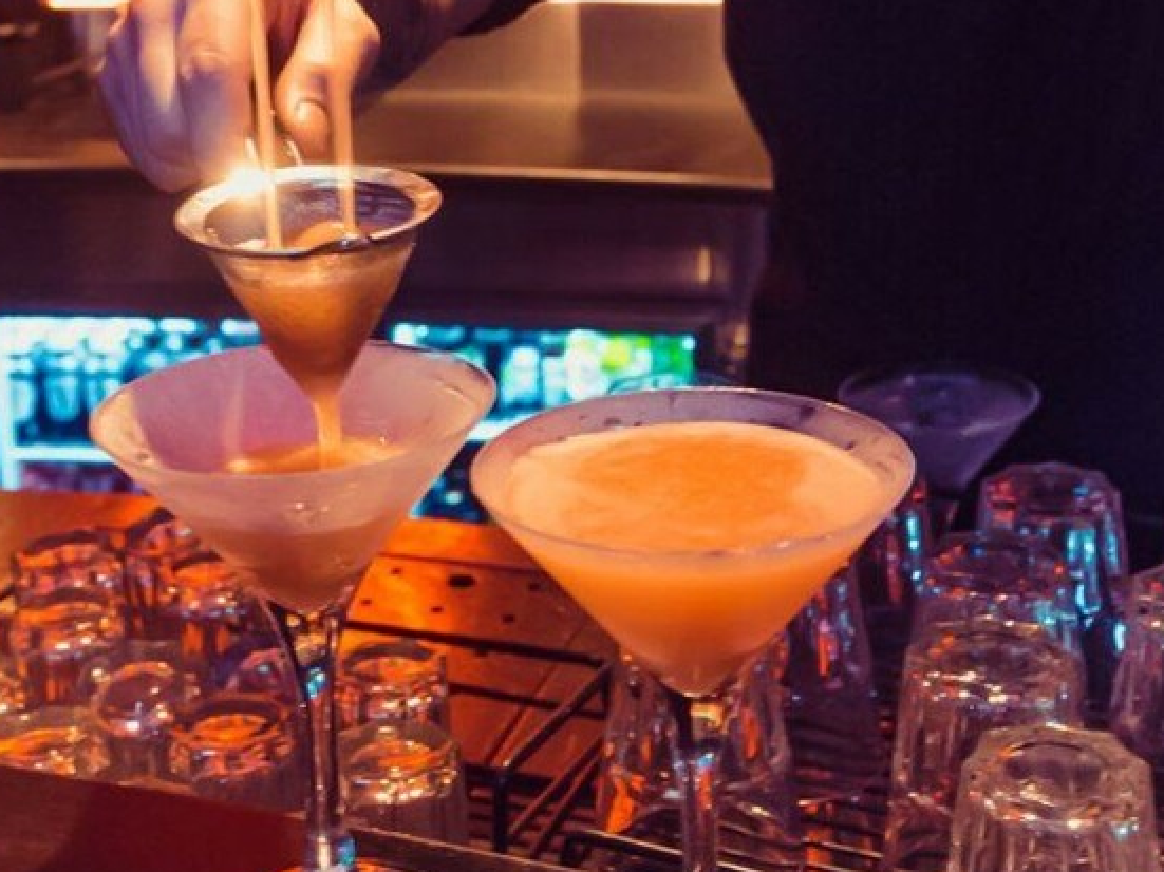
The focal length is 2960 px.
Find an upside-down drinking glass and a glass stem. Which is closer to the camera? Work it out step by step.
Upside-down drinking glass: at (1076, 541), depth ≈ 104.5 cm
Glass stem: at (328, 832), depth ≈ 77.9 cm
Compare the depths: 77.9 < 104.5
Closer: glass stem
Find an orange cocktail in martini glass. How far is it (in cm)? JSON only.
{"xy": [693, 617], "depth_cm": 72.0}
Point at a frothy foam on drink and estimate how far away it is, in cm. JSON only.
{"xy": [687, 486], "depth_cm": 74.7}
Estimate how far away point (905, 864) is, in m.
0.89
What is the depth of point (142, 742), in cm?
93.1
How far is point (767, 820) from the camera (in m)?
0.92
